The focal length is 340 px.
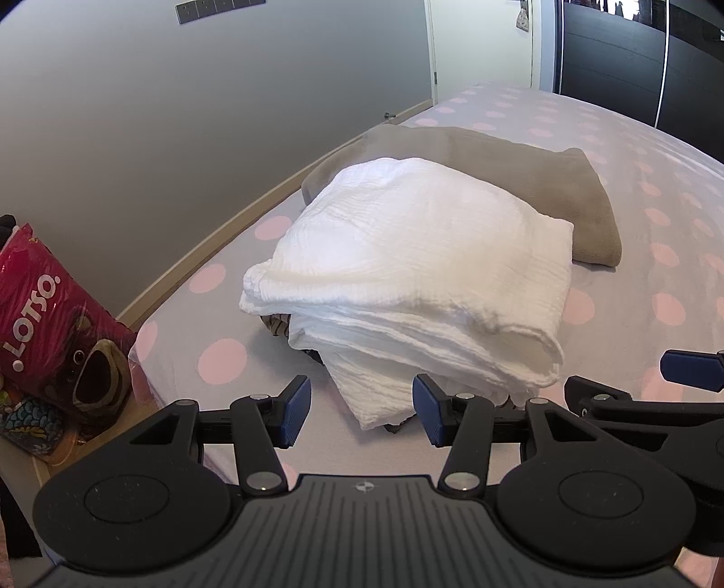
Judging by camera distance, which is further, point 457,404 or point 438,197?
point 438,197

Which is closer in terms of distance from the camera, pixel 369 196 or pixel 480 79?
pixel 369 196

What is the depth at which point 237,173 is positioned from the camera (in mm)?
1365

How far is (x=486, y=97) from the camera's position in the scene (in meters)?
1.078

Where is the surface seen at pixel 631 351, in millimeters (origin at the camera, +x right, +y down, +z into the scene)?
(360, 66, 344)

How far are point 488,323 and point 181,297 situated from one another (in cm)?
49.7

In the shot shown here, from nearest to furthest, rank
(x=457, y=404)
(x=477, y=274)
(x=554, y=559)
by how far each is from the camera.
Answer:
1. (x=554, y=559)
2. (x=457, y=404)
3. (x=477, y=274)

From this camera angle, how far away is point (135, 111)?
0.855 metres

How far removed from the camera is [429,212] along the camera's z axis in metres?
0.323

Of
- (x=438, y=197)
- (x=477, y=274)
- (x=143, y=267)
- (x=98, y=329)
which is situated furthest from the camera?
(x=143, y=267)

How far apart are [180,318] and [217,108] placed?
1091 millimetres

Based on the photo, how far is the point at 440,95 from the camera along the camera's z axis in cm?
226.1

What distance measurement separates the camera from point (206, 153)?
1193mm

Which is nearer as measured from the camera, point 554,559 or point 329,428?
point 554,559

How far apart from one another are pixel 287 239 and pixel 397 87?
2113 mm

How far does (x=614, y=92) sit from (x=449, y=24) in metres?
1.274

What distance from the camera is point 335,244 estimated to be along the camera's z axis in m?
0.323

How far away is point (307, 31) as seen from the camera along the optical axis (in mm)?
1240

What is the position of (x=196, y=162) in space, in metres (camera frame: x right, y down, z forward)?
(-0.685, -0.572, 1.173)

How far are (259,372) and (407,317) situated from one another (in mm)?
235

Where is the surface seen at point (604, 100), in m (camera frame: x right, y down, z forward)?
(1.656, -1.394, 1.557)

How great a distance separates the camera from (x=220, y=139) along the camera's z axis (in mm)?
1212

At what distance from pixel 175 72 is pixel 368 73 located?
1193mm
